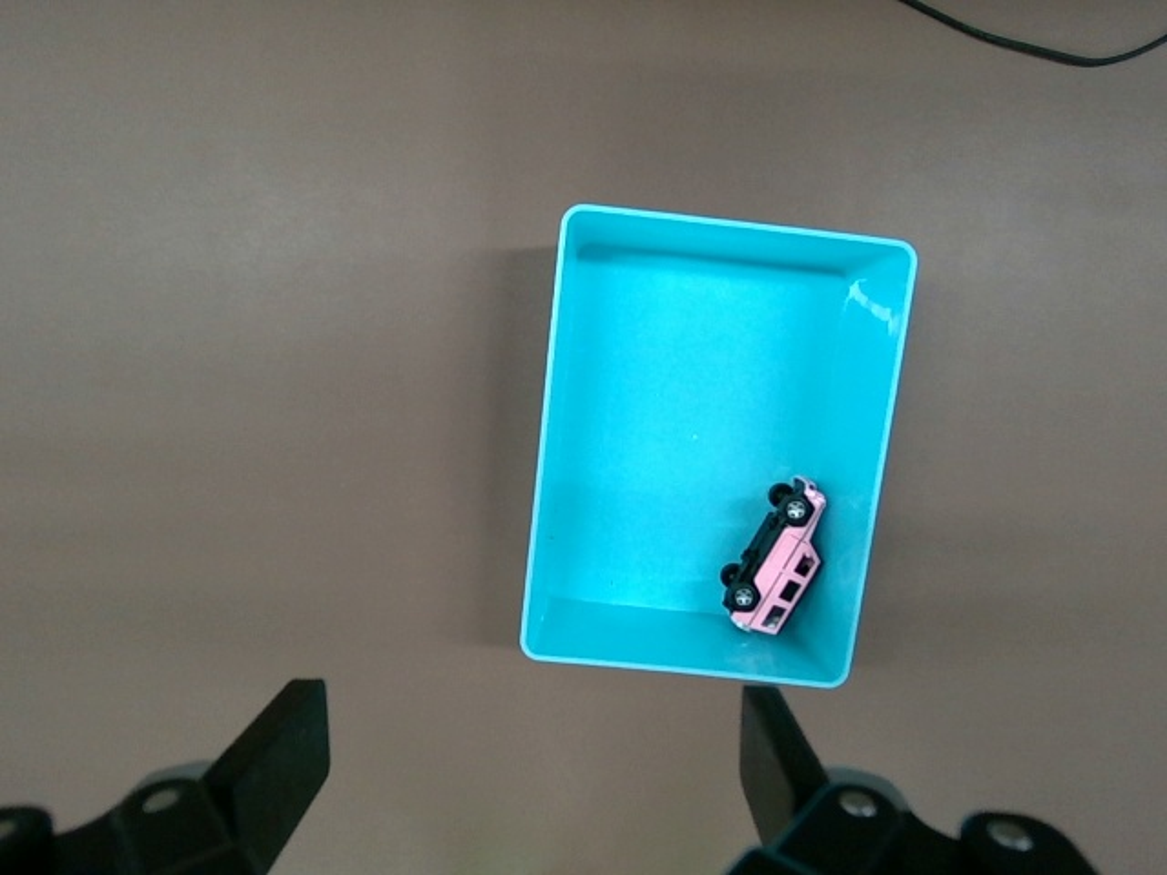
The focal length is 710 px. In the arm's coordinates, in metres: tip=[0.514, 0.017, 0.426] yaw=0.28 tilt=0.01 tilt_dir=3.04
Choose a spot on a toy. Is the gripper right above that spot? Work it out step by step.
Toy: pixel (779, 564)
Where the gripper would land: (576, 454)
Gap right in the picture ≈ 0.159 m
Gap up in the picture ≈ -0.083 m
Picture right, in the arm's axes = (cos(yaw), sin(yaw)) = (cos(0.28), sin(0.28)) = (0.961, 0.276)
Picture up, in the arm's axes = (-sin(yaw), cos(yaw)) = (-0.276, 0.961)
Move = gap right * picture right + gap up * picture up = 0.159 * (0.961, 0.276) + (-0.083) * (-0.276, 0.961) = (0.176, -0.036) m
Goal = tip + move = (0.514, 0.017) + (0.176, -0.036) = (0.690, -0.019) m
Distance to move = sqrt(0.176^2 + (-0.036)^2) = 0.180 m
Lined up (within 0.02 m)? 0.180 >= 0.02, so no
